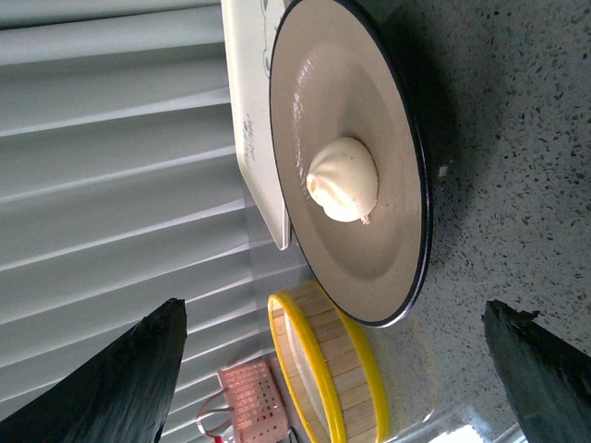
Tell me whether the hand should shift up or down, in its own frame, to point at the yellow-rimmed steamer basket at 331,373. down
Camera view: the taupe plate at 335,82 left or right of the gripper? right
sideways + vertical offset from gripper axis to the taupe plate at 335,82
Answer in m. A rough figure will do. 0.02 right / 0.03 up
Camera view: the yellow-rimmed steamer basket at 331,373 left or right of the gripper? right
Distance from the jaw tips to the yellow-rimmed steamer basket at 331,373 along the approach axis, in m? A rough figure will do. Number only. 0.17
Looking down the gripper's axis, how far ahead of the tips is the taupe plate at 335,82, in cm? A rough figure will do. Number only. 20
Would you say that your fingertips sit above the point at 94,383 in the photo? yes
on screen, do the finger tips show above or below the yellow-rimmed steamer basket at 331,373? above
